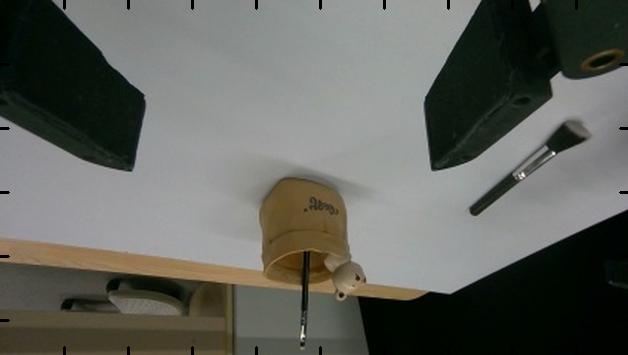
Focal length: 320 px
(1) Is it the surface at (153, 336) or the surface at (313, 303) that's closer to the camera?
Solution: surface at (153, 336)
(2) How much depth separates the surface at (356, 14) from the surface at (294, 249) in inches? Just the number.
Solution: 2.4
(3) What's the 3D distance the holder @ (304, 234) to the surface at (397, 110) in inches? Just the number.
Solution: 4.9
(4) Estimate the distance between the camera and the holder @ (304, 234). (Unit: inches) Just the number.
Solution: 10.3
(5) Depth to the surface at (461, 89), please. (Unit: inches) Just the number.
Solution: 2.9
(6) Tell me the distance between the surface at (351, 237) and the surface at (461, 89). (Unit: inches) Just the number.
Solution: 13.9
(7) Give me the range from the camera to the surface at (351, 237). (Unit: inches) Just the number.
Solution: 16.2
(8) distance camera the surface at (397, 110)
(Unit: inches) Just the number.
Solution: 10.1
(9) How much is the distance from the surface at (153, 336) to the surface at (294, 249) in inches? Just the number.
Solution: 51.4
